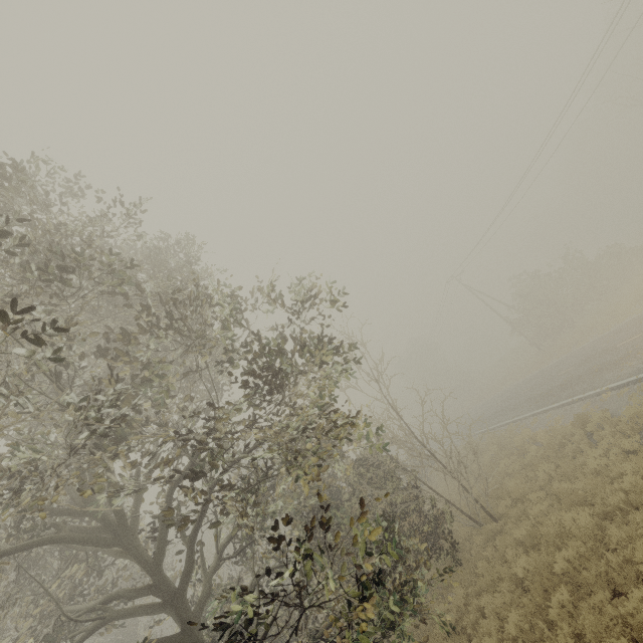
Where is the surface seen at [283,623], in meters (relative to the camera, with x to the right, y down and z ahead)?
(-1.35, 10.83, 11.53)

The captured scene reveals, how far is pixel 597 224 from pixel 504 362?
3118 centimetres

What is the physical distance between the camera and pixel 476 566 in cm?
1046

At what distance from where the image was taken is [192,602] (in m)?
8.66

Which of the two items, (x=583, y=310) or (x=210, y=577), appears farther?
(x=583, y=310)

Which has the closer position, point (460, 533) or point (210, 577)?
point (210, 577)

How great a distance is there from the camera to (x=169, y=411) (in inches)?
256

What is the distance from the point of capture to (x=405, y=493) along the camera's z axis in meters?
11.5

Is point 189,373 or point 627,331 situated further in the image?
point 627,331

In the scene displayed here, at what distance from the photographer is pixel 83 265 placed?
512cm

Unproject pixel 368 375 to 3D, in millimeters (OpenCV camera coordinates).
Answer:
(2024, 2329, 13930)

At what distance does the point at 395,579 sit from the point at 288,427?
4801mm

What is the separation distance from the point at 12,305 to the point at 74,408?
1.79 meters

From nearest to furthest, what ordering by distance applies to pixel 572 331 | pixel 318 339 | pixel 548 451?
pixel 318 339, pixel 548 451, pixel 572 331

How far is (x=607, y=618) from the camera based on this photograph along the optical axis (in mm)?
5234

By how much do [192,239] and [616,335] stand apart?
21.8 metres

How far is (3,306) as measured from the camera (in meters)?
4.98

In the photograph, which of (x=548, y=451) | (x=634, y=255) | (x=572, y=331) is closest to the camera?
(x=548, y=451)

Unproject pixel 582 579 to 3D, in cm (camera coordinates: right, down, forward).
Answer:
(540, 534, 666)
